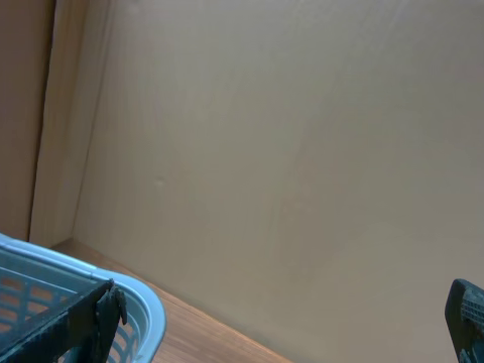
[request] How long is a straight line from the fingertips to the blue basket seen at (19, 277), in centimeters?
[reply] About 41.7 centimeters.
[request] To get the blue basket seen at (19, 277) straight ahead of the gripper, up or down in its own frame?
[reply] Down.
